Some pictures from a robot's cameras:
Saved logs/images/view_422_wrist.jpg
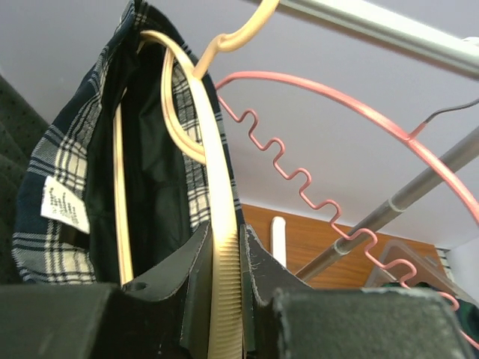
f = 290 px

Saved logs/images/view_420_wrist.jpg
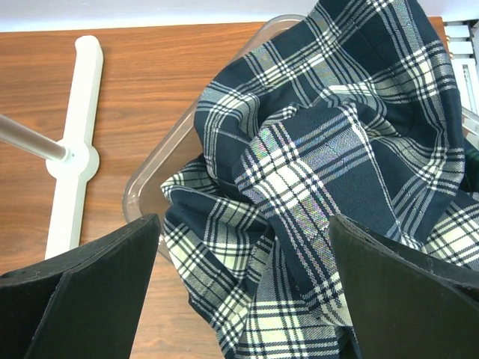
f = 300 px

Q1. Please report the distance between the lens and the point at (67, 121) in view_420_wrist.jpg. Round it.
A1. Approximately 40 cm.

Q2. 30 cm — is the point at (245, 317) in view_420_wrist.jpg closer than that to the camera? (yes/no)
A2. Yes

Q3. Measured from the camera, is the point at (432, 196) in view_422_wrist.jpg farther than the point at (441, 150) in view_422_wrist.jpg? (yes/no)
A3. Yes

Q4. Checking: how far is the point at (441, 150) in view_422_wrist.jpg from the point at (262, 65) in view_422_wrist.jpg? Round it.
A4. My estimate is 42 cm.

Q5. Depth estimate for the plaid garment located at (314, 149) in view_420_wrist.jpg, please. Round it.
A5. Roughly 19 cm from the viewpoint.

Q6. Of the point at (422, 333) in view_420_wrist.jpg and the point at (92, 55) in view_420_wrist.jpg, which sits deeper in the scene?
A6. Farther: the point at (92, 55) in view_420_wrist.jpg

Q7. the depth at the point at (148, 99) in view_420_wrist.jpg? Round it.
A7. I'd estimate 42 cm.

